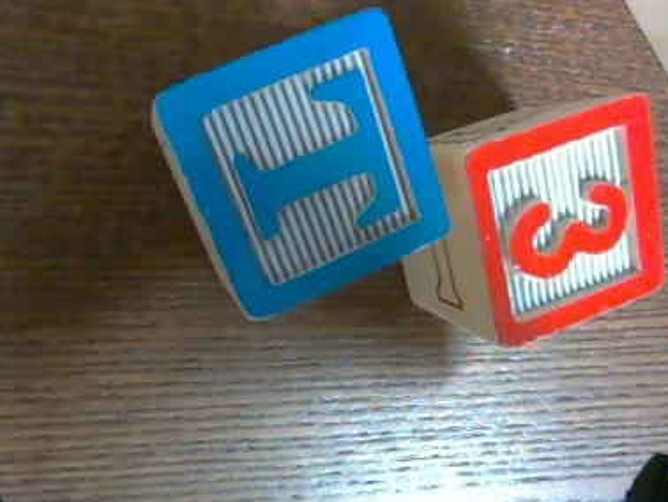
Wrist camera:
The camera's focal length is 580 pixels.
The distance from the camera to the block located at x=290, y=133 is 69 mm.
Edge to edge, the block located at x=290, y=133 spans 31 mm.
